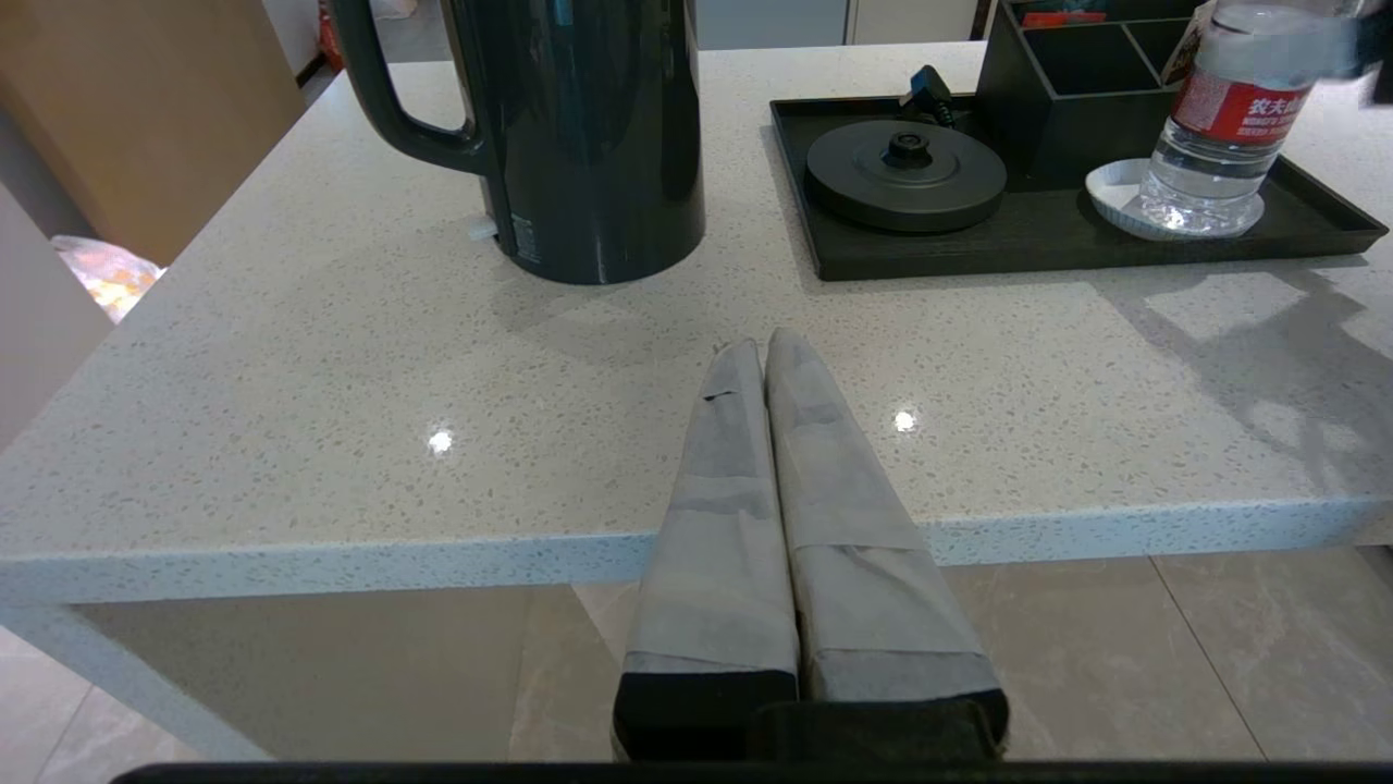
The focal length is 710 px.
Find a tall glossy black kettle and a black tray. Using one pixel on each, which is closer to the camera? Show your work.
Tall glossy black kettle: pixel (578, 139), depth ≈ 36.6 cm
Black tray: pixel (1047, 232), depth ≈ 46.6 cm
Comparison: 36.6 < 46.6
Closer: tall glossy black kettle
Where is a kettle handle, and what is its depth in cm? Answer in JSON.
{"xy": [447, 148], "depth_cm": 36.1}
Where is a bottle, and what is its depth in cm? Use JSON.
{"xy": [1274, 45], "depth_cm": 37.7}
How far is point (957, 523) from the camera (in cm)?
31.1
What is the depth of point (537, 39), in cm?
33.3
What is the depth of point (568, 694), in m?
1.133
